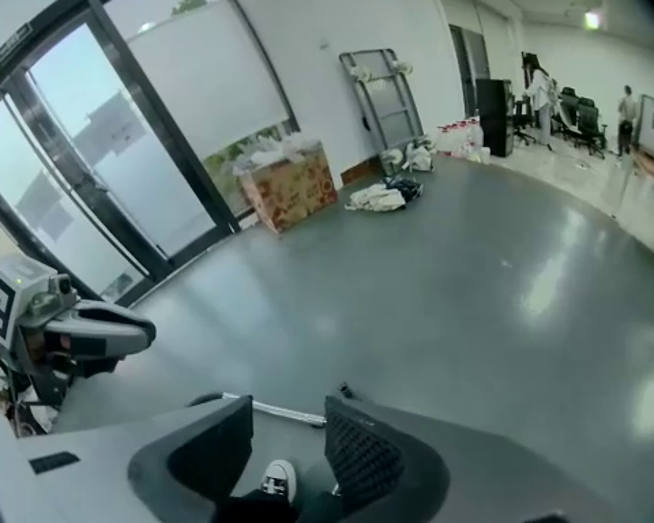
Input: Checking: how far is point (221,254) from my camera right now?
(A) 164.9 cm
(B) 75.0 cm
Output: (A) 164.9 cm
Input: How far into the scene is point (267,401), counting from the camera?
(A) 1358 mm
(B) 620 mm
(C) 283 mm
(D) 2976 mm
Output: (B) 620 mm
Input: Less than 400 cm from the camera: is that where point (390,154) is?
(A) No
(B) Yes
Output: (B) Yes
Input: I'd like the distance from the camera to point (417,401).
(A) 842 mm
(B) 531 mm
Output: (B) 531 mm
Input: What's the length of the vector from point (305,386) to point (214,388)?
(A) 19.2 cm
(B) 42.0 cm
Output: (B) 42.0 cm
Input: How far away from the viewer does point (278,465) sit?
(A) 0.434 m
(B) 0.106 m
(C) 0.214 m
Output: (A) 0.434 m
